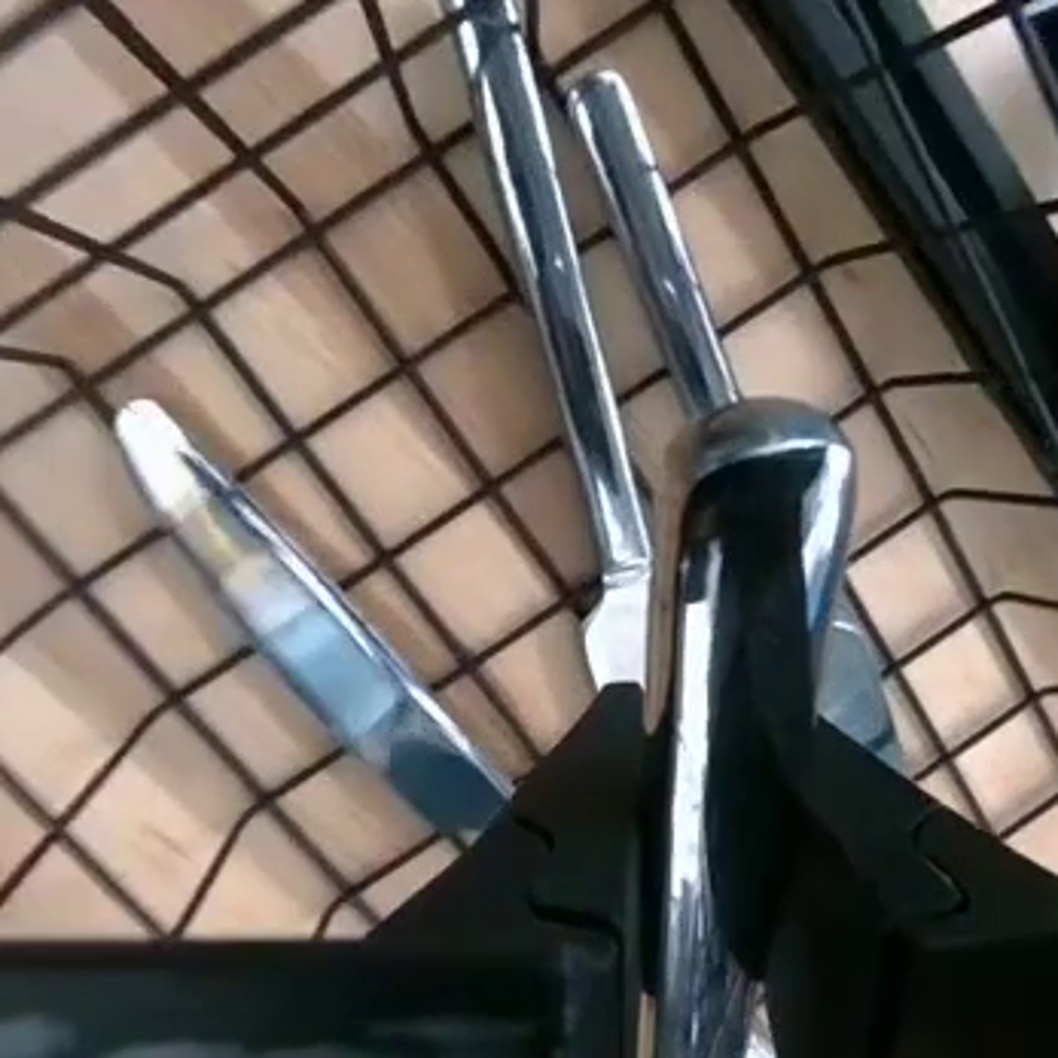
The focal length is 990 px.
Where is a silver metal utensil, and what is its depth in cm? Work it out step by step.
Location: (346, 672)
Endpoints: (263, 655), (335, 589)
Size in pixels = √((335 - 263)² + (655 - 589)²) = 98 px
Actual size ≈ 1.9 cm
Depth = focal length × actual size / size in pixels = 990 × 1.9 / 98 = 19.2 cm
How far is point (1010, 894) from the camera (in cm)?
6.1
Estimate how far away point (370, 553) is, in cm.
19.5
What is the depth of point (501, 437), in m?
0.19
